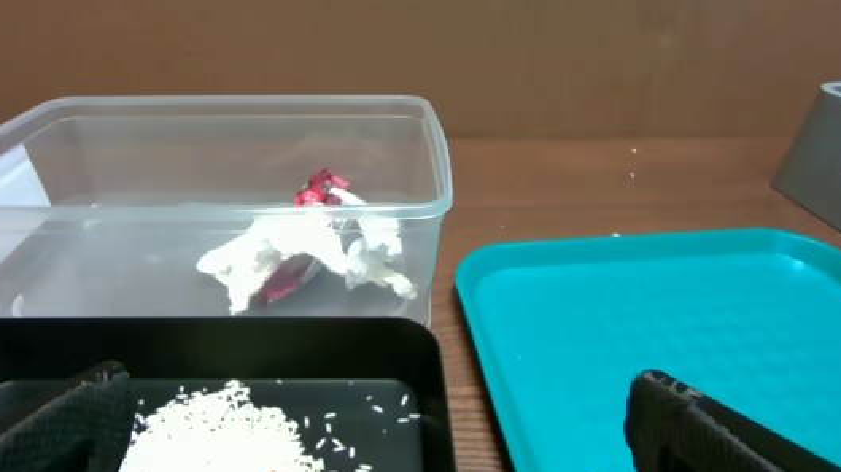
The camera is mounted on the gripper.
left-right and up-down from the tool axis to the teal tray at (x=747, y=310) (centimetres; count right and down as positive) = (25.3, 14.8)
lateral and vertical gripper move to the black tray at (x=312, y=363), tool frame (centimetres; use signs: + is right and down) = (-4.1, 13.9)
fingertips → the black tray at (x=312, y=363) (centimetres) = 21.4
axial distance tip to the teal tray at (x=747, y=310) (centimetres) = 21.8
